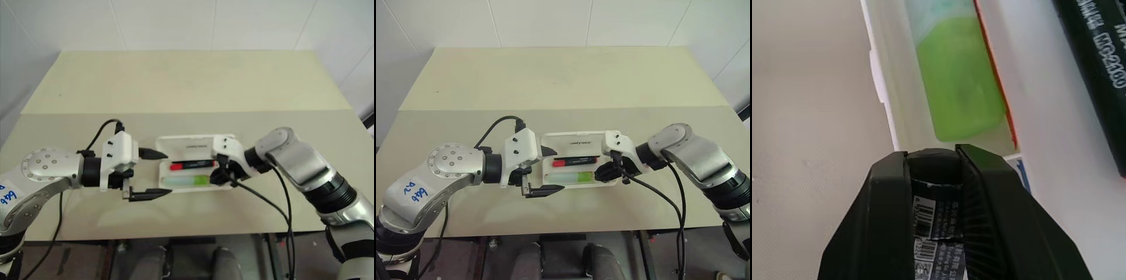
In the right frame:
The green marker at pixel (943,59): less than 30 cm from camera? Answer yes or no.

Yes

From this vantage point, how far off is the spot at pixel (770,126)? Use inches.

6.1

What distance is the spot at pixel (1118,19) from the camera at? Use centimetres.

12.9

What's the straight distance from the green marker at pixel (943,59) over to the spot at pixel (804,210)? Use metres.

0.079

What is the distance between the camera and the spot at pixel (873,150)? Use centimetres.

14.8

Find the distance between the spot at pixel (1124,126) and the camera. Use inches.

5.0

